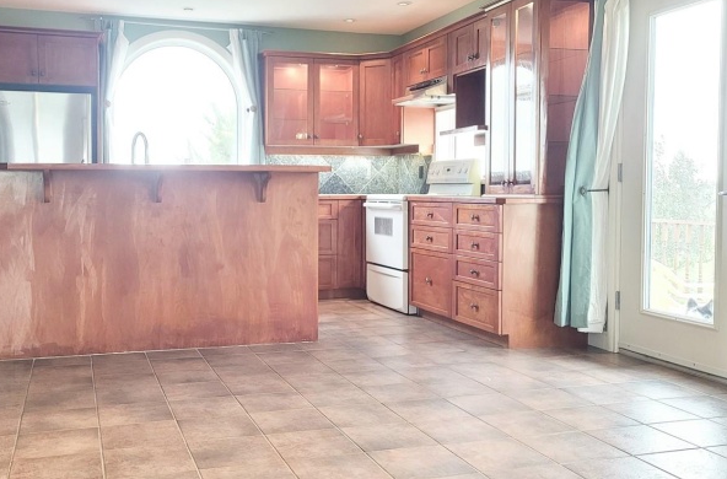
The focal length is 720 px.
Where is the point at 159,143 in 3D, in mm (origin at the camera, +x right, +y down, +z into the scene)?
(-1945, -917, 6677)

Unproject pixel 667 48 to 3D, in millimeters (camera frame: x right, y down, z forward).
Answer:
(1714, -1084, 4163)

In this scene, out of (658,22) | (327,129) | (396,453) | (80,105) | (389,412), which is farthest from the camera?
(327,129)

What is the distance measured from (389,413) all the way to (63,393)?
1.57m

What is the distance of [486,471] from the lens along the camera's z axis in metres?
2.53

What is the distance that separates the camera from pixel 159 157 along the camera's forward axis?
22.0ft

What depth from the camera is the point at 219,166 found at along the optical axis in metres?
4.28

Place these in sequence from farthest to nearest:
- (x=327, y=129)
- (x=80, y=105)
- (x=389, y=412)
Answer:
(x=327, y=129) > (x=80, y=105) > (x=389, y=412)

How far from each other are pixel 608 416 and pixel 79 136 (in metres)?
4.59

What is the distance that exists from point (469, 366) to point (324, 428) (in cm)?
136

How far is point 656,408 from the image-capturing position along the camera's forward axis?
3354 mm

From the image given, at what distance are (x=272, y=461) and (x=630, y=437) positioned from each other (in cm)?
142

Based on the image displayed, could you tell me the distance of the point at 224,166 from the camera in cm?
428

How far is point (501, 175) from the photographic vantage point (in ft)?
16.7

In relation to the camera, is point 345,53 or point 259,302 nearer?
point 259,302

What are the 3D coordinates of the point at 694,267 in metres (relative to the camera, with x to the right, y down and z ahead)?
(1.77, 0.14, 4.00)

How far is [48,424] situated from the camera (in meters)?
2.94

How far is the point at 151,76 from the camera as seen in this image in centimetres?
667

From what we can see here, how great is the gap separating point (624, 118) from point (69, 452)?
11.7ft

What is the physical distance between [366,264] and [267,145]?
58.4 inches

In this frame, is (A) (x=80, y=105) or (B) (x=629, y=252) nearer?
(B) (x=629, y=252)

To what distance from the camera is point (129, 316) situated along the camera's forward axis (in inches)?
169

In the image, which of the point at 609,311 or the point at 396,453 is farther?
the point at 609,311
